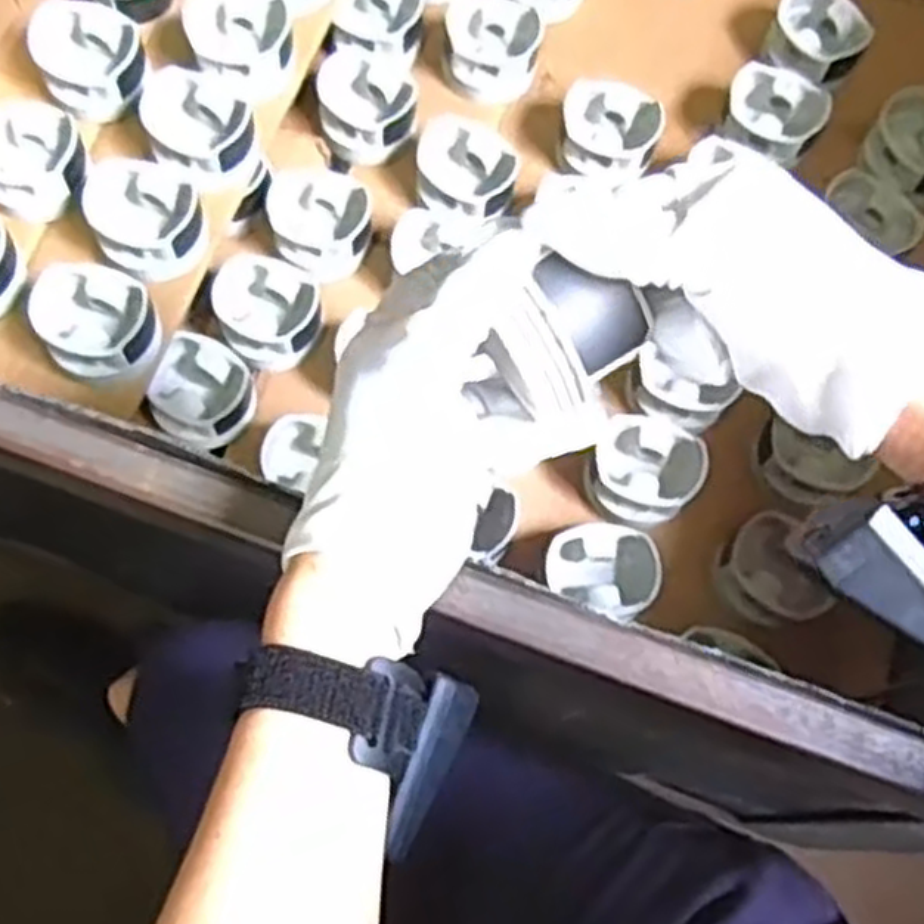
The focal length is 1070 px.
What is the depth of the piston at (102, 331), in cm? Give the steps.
Edges: (26, 323), (161, 323)
True span ≈ 9.3 cm
Span in the image = 161 - 26 = 135 px
Distance = focal length × true span / span in the image = 1070 × 9.3 / 135 = 73.7 cm
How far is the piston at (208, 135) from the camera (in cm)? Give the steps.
Edges: (139, 125), (256, 125)
True span ≈ 8.5 cm
Span in the image = 256 - 139 = 117 px
Distance = focal length × true span / span in the image = 1070 × 8.5 / 117 = 77.7 cm
